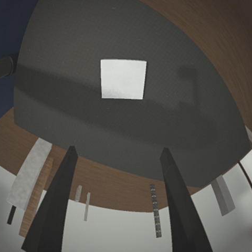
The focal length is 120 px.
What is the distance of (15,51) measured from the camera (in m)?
0.297

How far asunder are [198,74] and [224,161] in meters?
0.806

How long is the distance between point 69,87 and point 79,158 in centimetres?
179.0

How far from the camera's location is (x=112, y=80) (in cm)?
32.9

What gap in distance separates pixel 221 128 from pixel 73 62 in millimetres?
739

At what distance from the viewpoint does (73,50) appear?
0.286m

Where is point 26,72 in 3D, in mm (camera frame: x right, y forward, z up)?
(-362, 298, 200)

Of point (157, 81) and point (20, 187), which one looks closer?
point (157, 81)

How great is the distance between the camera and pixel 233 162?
0.777 meters

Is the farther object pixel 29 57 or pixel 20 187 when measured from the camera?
pixel 20 187

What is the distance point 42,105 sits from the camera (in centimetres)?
38.9

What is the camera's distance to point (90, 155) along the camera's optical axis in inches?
22.36

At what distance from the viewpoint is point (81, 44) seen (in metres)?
0.280

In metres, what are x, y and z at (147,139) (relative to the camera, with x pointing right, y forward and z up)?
(0.095, 0.513, -0.058)

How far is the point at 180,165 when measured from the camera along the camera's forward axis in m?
0.665

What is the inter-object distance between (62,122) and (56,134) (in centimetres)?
8.8

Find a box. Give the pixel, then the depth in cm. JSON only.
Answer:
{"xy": [123, 78], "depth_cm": 32.7}
